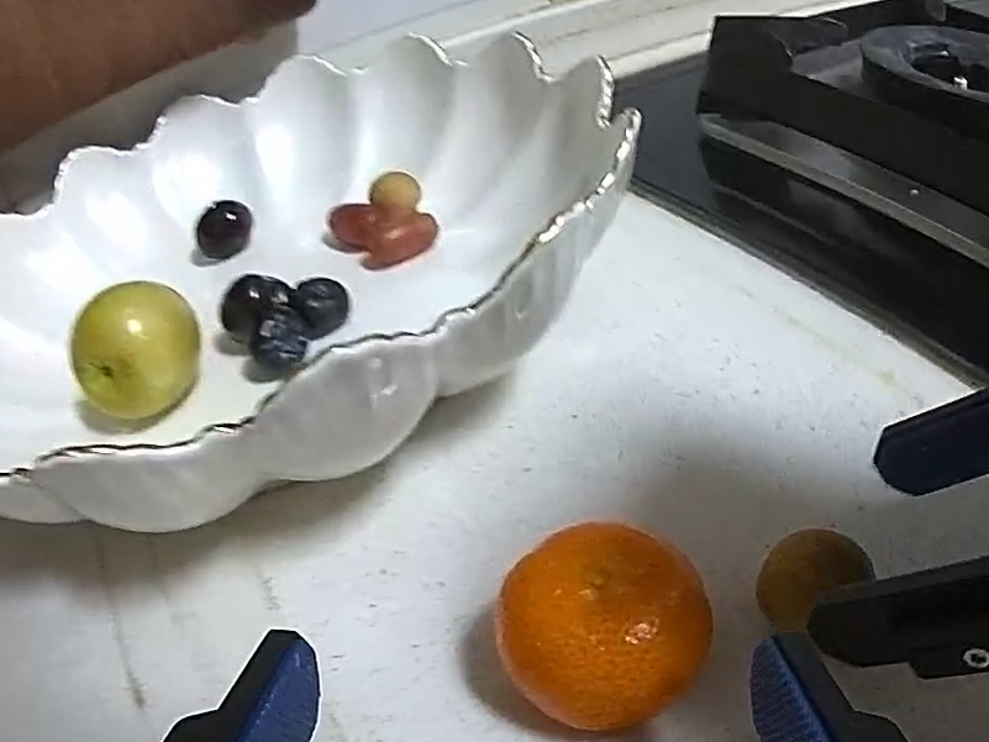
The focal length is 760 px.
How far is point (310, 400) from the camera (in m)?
0.153
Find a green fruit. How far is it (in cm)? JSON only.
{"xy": [136, 350], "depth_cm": 22.4}
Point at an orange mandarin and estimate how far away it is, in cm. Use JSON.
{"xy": [605, 625], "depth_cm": 14.3}
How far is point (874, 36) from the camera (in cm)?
31.2
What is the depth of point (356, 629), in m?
0.189
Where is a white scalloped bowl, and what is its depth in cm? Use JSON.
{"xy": [519, 298], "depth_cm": 18.3}
